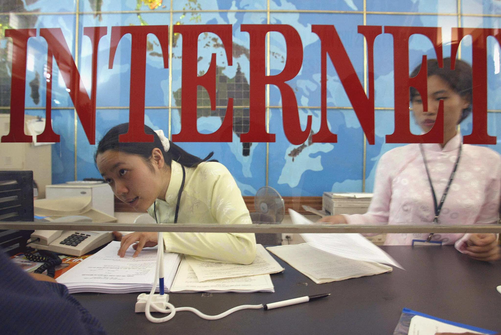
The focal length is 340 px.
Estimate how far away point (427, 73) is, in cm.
66.8
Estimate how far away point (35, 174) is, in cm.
71.7
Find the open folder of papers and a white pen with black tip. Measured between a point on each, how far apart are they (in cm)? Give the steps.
Open folder of papers: at (175, 271), depth: about 72.3 cm
White pen with black tip: at (293, 301), depth: about 60.5 cm
Gap in the image plane: about 24.0 cm
Depth gap = 72.3 - 60.5 = 11.8 cm
Straight-line distance = sqrt(gap in the image plane^2 + depth gap^2) = sqrt(24.0^2 + 11.8^2) = 26.7 cm
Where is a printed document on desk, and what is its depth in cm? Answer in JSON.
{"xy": [119, 271], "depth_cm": 69.5}
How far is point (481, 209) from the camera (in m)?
0.71
